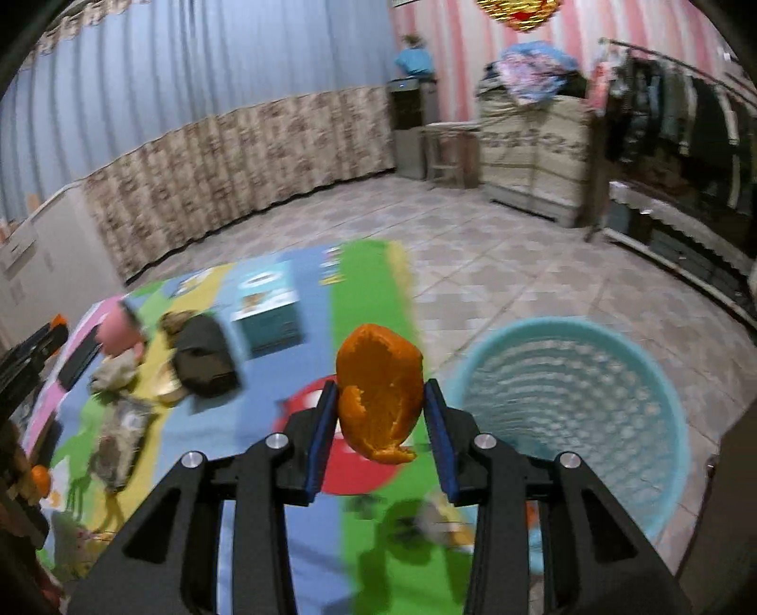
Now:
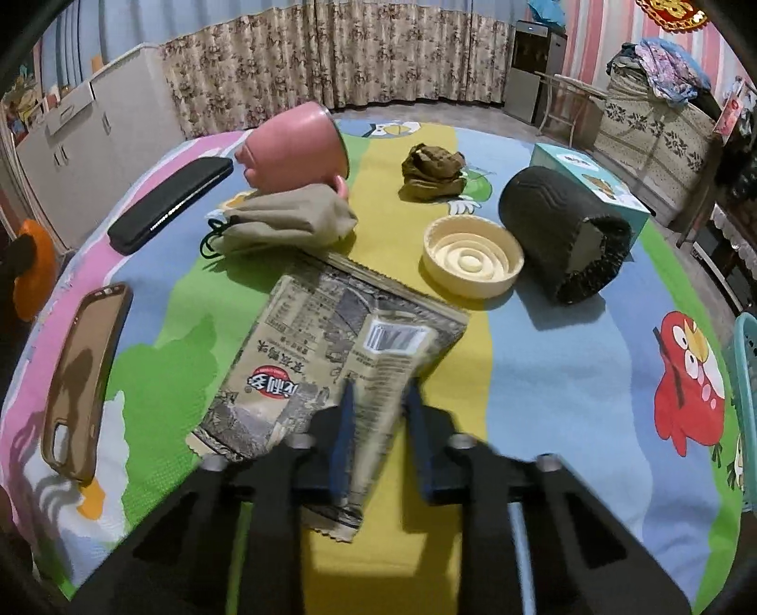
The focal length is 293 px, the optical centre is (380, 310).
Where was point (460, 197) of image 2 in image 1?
hidden
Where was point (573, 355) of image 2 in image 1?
[201, 426]
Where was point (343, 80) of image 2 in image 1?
[242, 189]
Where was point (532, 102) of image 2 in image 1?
[418, 158]
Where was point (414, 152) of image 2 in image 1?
[161, 321]
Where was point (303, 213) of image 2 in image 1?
[107, 377]
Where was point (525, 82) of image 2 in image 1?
[407, 141]
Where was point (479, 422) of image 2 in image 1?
[153, 457]
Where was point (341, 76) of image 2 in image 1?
[240, 185]
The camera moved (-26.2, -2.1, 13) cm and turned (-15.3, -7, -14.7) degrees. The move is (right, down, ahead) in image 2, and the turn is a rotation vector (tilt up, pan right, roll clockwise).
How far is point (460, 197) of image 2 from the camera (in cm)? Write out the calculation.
Match in image 1: hidden, so can't triangulate
Depth: about 21.8 cm
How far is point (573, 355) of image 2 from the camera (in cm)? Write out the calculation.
Match in image 1: (201, 426)
Lens distortion: too large to triangulate
Depth: about 13.3 cm
